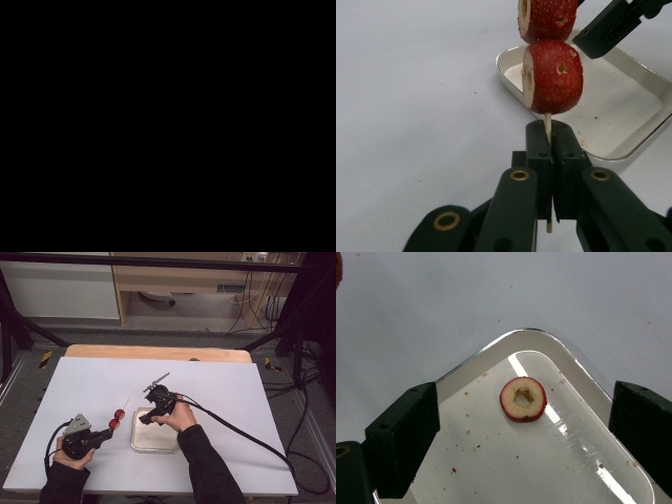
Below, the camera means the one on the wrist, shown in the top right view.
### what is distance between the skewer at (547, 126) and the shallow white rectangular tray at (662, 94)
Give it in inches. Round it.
About 8 inches apart.

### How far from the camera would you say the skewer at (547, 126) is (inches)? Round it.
Maybe 4 inches.

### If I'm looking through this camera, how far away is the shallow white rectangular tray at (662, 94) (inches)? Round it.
9 inches from the camera.

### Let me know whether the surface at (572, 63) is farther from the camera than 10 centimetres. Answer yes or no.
No

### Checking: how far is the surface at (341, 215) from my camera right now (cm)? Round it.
14 centimetres.

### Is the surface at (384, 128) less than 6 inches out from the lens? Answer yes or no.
No

